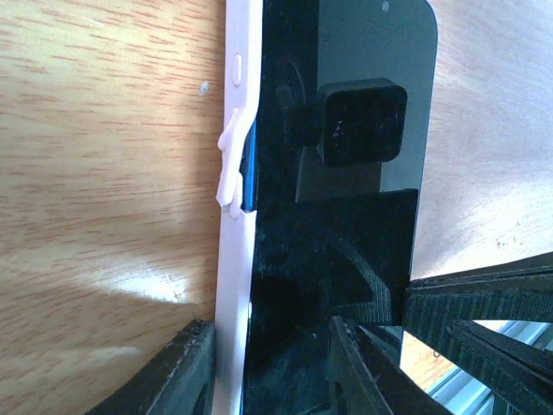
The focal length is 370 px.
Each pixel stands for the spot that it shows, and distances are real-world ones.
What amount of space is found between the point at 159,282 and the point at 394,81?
3.49 inches

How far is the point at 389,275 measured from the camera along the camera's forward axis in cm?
12.5

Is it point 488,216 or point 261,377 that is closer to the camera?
point 261,377

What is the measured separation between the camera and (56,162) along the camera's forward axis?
68 millimetres

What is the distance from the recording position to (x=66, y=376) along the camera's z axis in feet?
0.25

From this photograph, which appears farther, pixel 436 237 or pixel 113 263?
pixel 436 237

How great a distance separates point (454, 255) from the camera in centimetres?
20.3

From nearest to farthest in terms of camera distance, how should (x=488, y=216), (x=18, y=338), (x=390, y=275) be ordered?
(x=18, y=338) → (x=390, y=275) → (x=488, y=216)

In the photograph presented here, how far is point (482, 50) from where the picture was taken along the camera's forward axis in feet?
0.62

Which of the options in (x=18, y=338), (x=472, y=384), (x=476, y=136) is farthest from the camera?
(x=472, y=384)

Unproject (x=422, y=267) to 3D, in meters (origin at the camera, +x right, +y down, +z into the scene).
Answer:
(0.071, 0.029, 0.179)

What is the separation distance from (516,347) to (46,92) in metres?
0.16

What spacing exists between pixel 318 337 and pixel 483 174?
0.16 meters

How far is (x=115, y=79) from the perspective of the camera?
7.3 cm

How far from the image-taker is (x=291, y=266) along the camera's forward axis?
0.10m

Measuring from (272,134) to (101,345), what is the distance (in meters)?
0.06

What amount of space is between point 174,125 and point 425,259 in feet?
0.47

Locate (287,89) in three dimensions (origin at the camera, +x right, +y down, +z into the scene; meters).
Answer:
(0.003, -0.028, 0.088)

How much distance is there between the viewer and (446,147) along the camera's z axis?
17.9 centimetres

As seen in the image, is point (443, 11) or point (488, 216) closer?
point (443, 11)

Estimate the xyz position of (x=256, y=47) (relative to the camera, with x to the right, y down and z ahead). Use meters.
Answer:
(-0.004, -0.036, 0.081)

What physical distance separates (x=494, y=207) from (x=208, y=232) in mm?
214

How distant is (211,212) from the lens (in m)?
0.09
